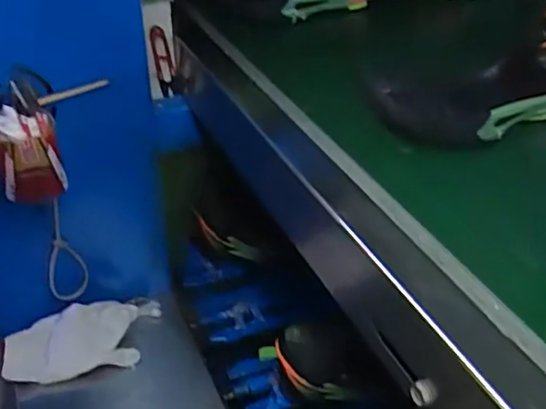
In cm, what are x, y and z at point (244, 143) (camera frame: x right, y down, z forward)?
(-2.9, -6.4, 62.7)

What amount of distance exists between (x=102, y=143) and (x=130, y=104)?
96mm

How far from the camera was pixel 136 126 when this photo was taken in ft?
2.702

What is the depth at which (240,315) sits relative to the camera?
905mm

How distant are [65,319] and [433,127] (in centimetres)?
56.2

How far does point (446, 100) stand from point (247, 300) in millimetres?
484

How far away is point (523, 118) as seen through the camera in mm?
561

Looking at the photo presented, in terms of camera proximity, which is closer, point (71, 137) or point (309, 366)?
point (309, 366)

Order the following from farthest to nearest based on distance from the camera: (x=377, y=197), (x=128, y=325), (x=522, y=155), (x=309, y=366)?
(x=128, y=325) > (x=309, y=366) > (x=522, y=155) > (x=377, y=197)

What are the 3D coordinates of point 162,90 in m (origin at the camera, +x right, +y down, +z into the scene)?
(-0.142, -0.146, 0.770)

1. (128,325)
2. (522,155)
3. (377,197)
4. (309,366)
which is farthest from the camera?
(128,325)

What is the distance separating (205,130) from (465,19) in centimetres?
45.1

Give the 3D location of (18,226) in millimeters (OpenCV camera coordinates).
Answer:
(-317, 28, 749)

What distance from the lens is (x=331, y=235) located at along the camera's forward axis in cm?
50.4

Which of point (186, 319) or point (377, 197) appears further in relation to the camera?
point (186, 319)

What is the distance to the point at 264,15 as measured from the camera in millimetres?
783

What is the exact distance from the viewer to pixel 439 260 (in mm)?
410

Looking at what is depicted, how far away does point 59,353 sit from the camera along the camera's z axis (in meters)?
0.778

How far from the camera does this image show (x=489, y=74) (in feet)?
1.978

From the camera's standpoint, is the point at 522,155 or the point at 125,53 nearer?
the point at 522,155

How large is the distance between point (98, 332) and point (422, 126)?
51.9 centimetres

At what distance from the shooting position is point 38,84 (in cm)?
68.4

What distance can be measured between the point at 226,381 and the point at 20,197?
362 mm
